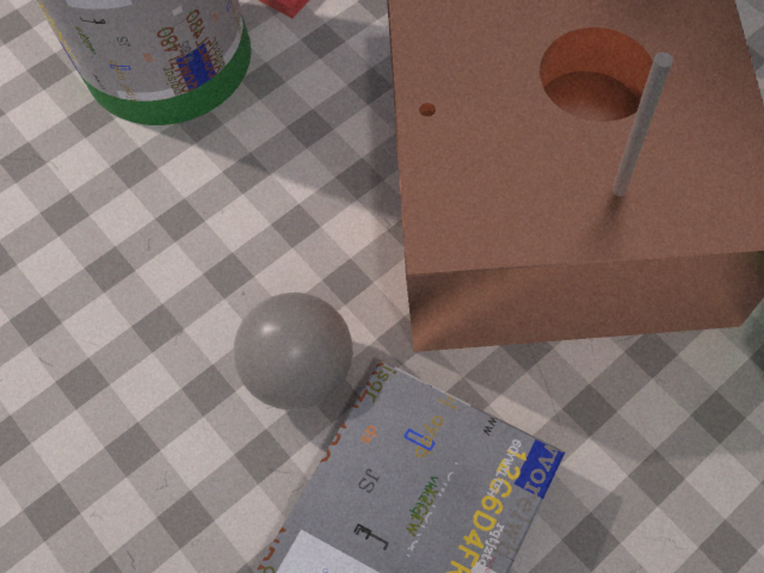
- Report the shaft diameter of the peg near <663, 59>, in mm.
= 4
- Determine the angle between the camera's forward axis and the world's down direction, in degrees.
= 25
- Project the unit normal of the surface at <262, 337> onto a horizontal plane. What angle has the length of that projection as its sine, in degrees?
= 22
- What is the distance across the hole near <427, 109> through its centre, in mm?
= 5
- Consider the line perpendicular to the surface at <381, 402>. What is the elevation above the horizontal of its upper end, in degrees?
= 90
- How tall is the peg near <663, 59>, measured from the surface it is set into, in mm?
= 56
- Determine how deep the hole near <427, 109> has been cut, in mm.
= 4
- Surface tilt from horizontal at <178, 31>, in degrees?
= 90
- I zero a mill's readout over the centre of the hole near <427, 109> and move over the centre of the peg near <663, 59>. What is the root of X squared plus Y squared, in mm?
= 60
